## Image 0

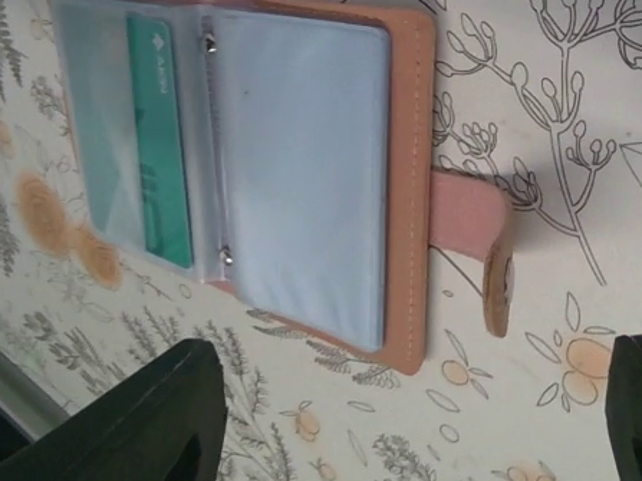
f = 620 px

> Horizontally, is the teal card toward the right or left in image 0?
Left.
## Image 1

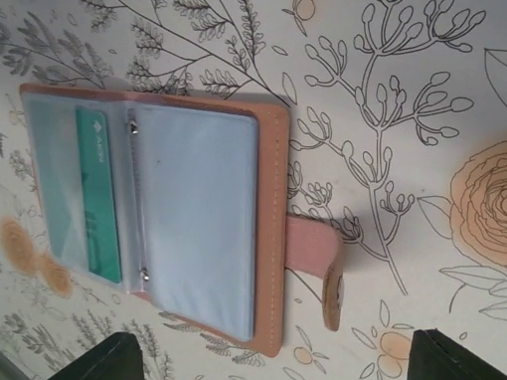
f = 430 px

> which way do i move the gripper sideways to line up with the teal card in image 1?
Left.
